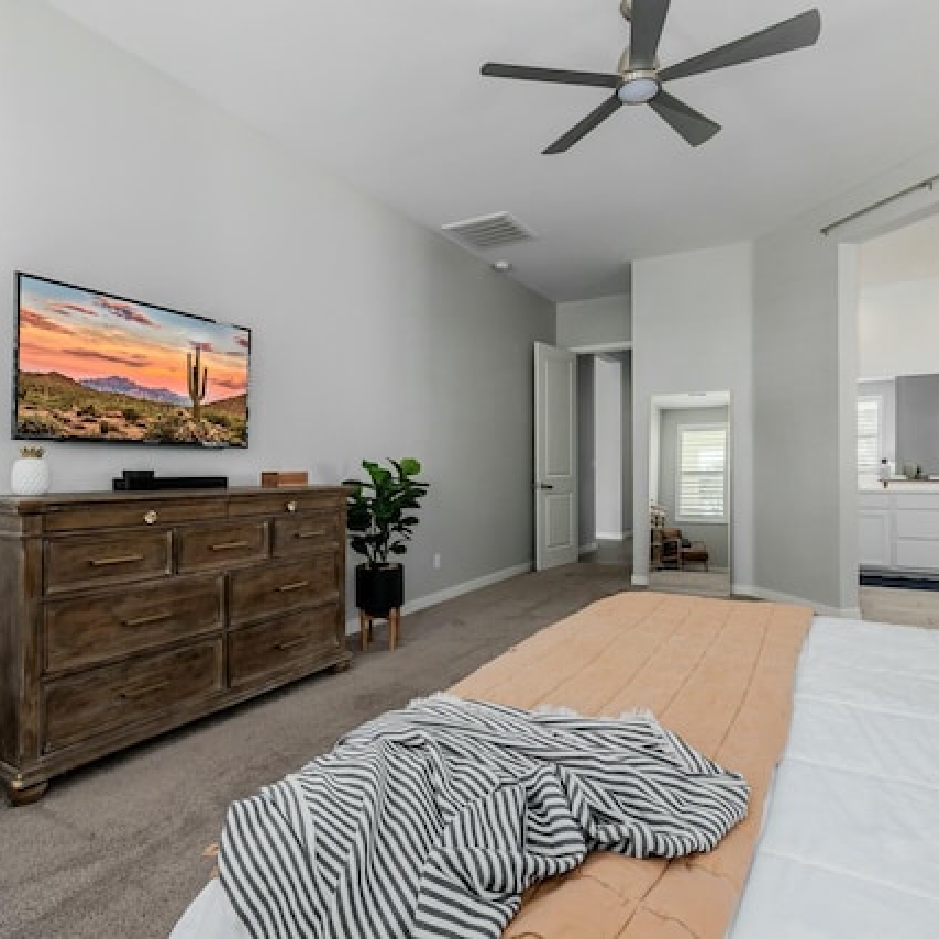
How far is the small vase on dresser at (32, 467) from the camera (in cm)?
217.0
